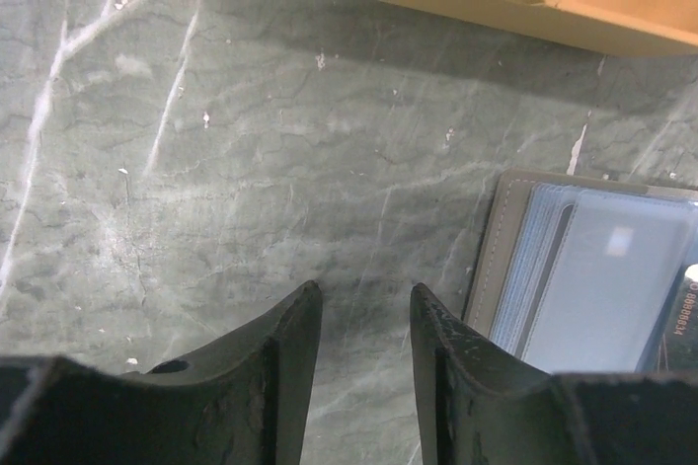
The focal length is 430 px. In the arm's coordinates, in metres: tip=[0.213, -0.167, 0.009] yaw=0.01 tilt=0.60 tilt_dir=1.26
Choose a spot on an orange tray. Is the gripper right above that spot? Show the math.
Orange tray: pixel (611, 27)
Going straight down, the gripper lands at: (361, 283)
Offset right in the picture ≈ 0.052 m
Offset up in the picture ≈ 0.080 m
Picture right, in the arm's axes = (cos(yaw), sin(yaw)) = (cos(0.01), sin(0.01)) = (1.000, 0.010)
Picture up, in the arm's axes = (-sin(yaw), cos(yaw)) = (-0.010, 1.000)
Move = offset right * picture right + offset up * picture up = 0.052 * (1.000, 0.010) + 0.080 * (-0.010, 1.000) = (0.051, 0.081) m
Target = tip + move = (0.213, -0.167) + (0.051, 0.081) = (0.264, -0.086) m
Length of the move = sqrt(0.051^2 + 0.081^2) = 0.096 m
Lined up (within 0.02 m)? 0.096 >= 0.02, so no
